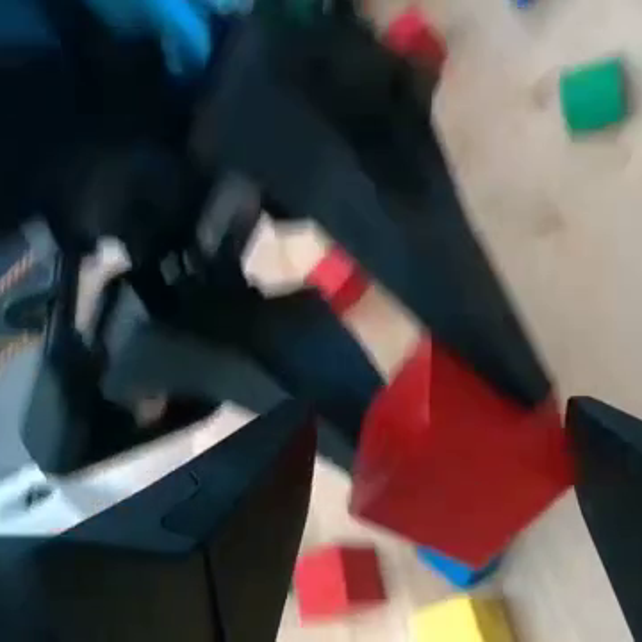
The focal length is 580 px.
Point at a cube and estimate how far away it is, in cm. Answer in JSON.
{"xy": [460, 453], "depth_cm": 9.7}
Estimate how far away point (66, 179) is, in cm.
12.5
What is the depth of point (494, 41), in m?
0.37
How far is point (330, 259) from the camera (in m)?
0.36
